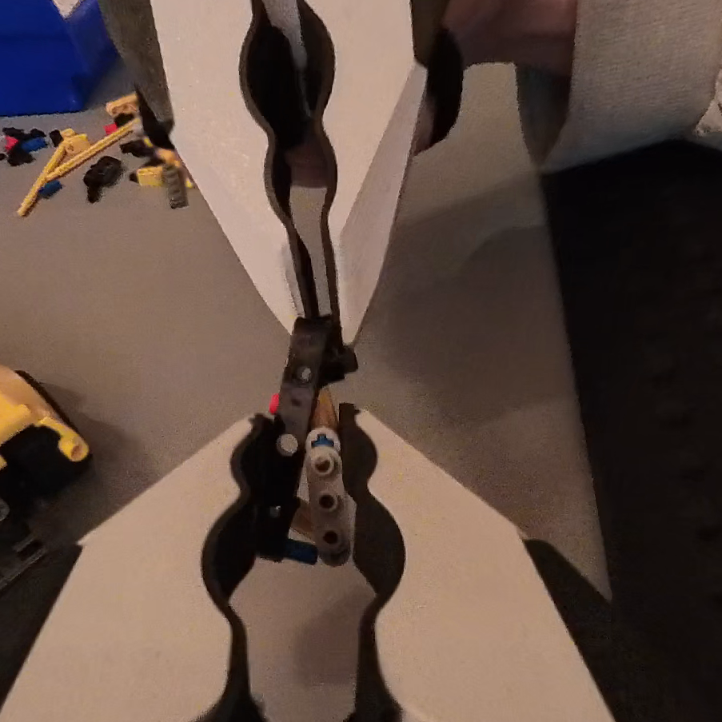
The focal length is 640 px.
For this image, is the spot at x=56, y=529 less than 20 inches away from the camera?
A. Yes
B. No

A

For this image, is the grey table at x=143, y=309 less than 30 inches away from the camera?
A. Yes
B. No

A

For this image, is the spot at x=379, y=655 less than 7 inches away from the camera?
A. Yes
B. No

A

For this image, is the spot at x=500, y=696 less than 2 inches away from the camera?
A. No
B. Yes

A

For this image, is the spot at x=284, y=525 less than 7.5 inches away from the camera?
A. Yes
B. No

A

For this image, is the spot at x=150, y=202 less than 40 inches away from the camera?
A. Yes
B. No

A

